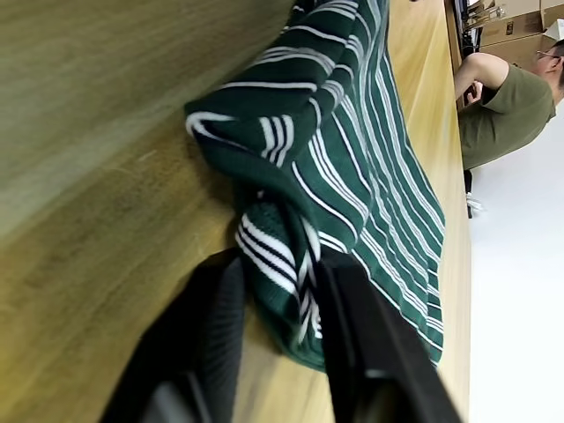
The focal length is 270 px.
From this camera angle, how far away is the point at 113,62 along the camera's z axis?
0.072 meters

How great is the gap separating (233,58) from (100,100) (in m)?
0.055

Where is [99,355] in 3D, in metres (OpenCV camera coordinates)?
(-0.044, 0.031, 0.065)

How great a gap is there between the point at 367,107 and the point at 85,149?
0.550ft

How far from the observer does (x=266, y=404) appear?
0.339 feet

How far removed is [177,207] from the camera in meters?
0.082

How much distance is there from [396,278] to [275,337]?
0.138 m

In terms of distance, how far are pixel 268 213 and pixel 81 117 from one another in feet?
0.177

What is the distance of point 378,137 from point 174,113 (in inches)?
6.12

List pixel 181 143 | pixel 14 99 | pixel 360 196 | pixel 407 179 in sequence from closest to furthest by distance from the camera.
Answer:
pixel 14 99 < pixel 181 143 < pixel 360 196 < pixel 407 179

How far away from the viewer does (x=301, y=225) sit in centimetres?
8.6

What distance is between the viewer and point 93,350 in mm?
64

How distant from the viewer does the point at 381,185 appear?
0.651ft

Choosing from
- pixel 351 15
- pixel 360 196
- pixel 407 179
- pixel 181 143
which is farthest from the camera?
pixel 407 179

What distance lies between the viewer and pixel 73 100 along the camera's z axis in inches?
2.53

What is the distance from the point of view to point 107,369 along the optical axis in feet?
0.215

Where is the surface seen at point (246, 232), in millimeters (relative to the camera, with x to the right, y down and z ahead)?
(-12, 2, 85)

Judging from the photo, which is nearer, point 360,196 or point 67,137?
point 67,137

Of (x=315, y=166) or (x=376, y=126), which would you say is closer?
(x=315, y=166)

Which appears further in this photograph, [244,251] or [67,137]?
[244,251]

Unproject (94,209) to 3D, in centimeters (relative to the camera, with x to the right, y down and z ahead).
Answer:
(-4.6, -0.4, 6.6)

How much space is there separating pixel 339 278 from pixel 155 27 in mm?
93

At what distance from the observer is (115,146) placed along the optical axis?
0.071 meters
